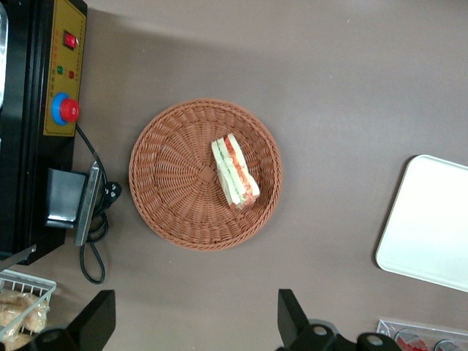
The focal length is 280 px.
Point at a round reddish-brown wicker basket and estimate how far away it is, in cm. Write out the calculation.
Location: (175, 175)
Edges: (129, 175), (281, 175)
Apparent size = 281 - 129 = 152 px
Actual size ≈ 28.8 cm
Depth = focal length · actual size / apparent size = 280 · 28.8 / 152 = 53.1 cm
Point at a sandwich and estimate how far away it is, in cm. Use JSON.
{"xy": [234, 172], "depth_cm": 52.7}
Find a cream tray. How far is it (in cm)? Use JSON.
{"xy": [432, 227], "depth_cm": 61.2}
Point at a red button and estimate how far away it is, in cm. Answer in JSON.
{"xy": [64, 110], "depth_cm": 48.7}
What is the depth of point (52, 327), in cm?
61.6
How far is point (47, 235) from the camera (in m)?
0.531
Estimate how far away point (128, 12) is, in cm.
55.0
